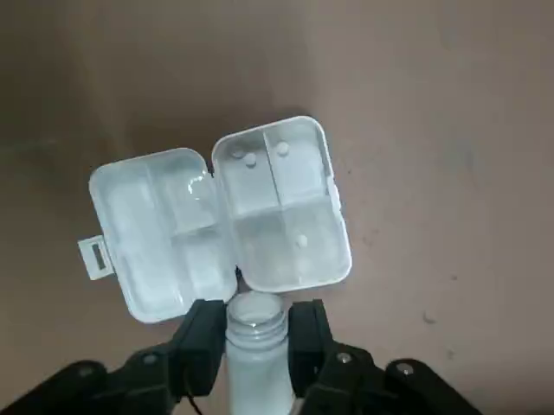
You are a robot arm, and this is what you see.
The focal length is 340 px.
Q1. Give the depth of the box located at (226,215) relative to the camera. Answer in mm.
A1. 225 mm

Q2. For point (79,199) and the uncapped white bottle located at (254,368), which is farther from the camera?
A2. point (79,199)

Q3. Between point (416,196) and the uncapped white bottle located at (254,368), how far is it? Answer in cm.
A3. 16.4 cm

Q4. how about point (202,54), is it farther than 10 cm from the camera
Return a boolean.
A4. true

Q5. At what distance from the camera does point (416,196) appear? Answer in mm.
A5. 235 mm

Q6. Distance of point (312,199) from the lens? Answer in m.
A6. 0.214 m

